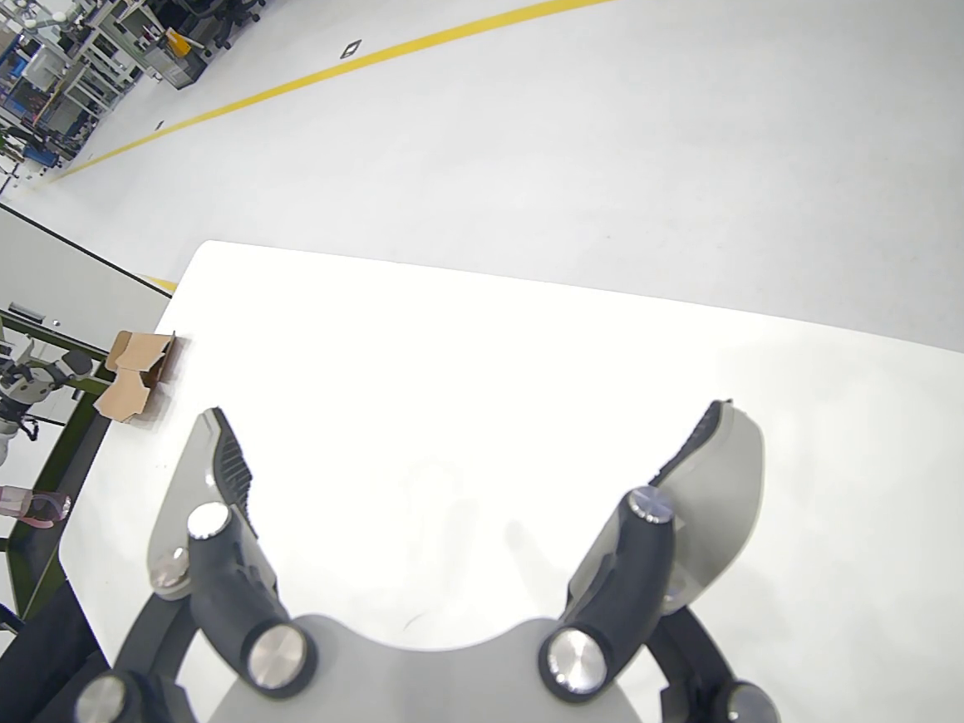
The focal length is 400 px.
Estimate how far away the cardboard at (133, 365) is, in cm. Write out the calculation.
Physical size: about 14.2 cm
Edges: (113, 419), (146, 334)
Apparent size = sqrt((146 - 113)^2 + (419 - 334)^2) = 91 px
Depth = focal length * physical size / apparent size = 400 * 14.2 / 91 = 62.4 cm
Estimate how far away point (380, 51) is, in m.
2.003
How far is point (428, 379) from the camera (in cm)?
37.0
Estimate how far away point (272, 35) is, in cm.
291.1
